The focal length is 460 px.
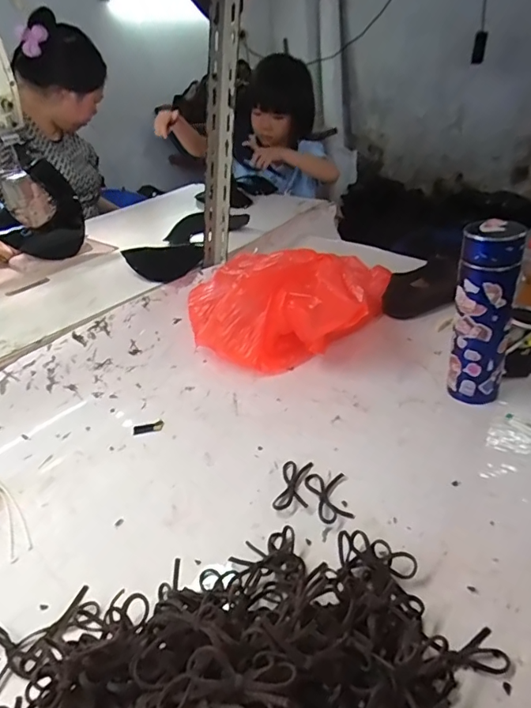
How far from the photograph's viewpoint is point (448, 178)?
242.1 centimetres

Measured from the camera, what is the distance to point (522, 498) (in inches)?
18.58

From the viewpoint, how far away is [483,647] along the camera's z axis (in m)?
0.361

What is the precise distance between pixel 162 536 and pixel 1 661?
0.165m

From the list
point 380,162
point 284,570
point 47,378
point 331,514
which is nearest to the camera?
point 284,570

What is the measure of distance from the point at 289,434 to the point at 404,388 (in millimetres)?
183

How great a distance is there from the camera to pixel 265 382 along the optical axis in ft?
2.253

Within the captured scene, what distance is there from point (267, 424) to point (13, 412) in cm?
35.1

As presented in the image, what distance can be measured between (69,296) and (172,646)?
668mm

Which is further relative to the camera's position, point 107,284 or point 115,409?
point 107,284

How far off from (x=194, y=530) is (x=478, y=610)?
0.275 meters

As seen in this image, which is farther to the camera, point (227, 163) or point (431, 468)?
point (227, 163)

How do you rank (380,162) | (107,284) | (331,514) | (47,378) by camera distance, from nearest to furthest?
1. (331,514)
2. (47,378)
3. (107,284)
4. (380,162)

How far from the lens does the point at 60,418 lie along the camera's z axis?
0.659 m

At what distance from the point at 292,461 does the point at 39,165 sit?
75.9 cm

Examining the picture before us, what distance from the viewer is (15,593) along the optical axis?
1.467 ft

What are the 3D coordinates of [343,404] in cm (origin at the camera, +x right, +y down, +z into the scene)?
(10.7, 6.9, 63.4)

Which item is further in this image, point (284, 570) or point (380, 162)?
point (380, 162)

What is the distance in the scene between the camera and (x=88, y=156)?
134.0cm

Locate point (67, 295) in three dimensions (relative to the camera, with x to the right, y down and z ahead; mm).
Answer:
(-362, -106, 846)

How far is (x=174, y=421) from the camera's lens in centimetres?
63.8

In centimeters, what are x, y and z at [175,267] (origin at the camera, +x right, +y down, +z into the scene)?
(-17.6, -16.8, 90.0)

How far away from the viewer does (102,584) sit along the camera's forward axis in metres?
0.447
